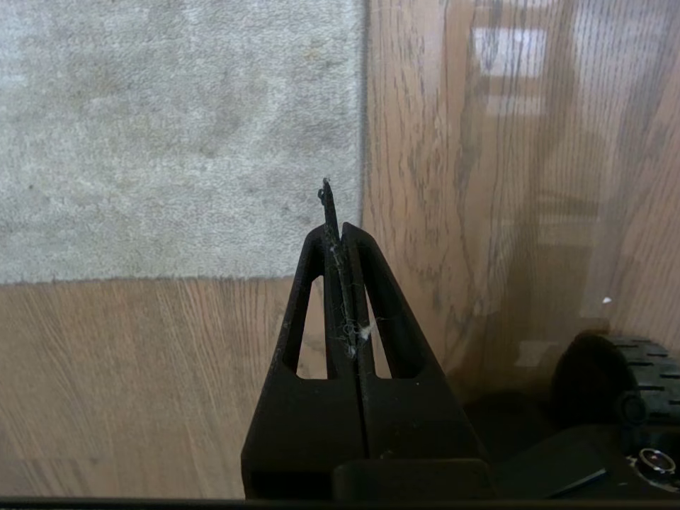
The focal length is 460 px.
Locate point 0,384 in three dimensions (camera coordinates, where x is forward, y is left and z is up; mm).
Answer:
(569, 454, -174)

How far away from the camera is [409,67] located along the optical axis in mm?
433

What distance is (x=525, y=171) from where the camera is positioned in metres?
0.48

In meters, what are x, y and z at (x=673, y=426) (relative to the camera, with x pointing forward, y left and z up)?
(0.405, -0.278, -0.144)

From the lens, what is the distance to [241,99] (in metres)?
0.42

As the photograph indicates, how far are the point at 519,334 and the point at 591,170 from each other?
0.656 ft

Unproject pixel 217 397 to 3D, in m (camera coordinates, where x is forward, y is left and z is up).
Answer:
(0.582, 0.160, -0.185)

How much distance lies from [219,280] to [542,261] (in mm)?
358

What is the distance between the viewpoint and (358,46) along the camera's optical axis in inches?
16.22

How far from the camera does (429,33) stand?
1.384 ft

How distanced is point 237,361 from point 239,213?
7.95 inches

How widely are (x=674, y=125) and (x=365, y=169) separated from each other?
29.9 cm

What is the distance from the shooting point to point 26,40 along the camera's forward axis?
0.39 meters

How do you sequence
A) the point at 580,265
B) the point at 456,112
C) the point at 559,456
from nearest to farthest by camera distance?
the point at 559,456 → the point at 456,112 → the point at 580,265

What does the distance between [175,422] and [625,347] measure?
53.6cm

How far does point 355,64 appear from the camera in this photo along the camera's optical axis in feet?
1.37

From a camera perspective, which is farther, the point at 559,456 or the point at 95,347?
the point at 95,347

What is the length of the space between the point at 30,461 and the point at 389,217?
0.62m

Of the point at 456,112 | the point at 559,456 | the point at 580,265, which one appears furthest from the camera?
the point at 580,265

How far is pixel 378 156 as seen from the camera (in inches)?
18.32

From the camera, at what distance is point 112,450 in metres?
0.62

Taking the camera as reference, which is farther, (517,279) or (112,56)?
(517,279)

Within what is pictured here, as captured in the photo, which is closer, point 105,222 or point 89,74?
point 89,74
